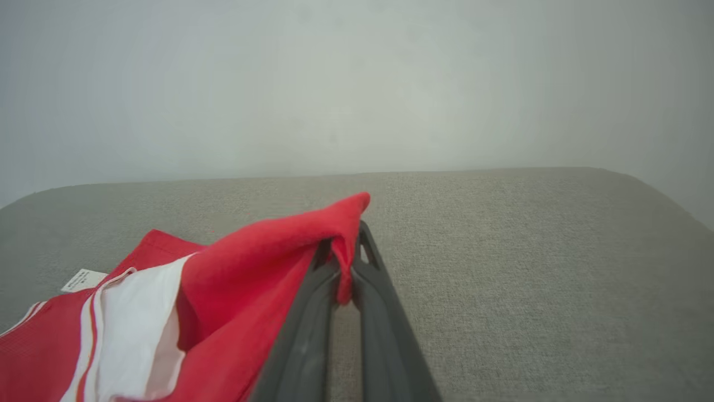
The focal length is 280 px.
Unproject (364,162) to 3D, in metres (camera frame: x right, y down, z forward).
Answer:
(0.016, -0.071, 0.521)

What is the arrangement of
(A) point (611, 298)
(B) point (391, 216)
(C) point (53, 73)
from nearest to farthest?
(A) point (611, 298) → (B) point (391, 216) → (C) point (53, 73)

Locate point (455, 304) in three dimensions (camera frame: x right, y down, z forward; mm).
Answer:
(72, 75, 198)

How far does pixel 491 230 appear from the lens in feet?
0.85

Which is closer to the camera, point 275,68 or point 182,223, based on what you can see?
point 182,223

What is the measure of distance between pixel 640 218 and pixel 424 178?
226 millimetres

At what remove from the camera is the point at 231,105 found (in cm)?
48.7

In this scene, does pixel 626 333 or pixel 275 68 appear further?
pixel 275 68

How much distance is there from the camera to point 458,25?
0.39m

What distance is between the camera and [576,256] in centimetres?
22.8

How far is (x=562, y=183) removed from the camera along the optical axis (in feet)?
1.07

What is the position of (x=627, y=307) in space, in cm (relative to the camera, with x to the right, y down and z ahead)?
(19.5, 7.8, 18.8)

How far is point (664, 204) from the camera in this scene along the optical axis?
29.1 cm

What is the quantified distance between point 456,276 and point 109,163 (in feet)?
2.43

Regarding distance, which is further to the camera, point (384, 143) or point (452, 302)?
point (384, 143)

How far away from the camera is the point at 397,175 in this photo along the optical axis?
36.8cm

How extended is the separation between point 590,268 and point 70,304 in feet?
1.37

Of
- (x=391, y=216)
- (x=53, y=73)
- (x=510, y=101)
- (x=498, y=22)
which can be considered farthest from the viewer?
(x=53, y=73)

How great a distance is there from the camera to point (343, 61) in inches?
16.88

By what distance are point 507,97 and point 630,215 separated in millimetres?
242

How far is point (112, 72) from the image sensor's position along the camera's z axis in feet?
1.56

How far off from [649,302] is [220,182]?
1.500ft

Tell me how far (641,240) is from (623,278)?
66 mm
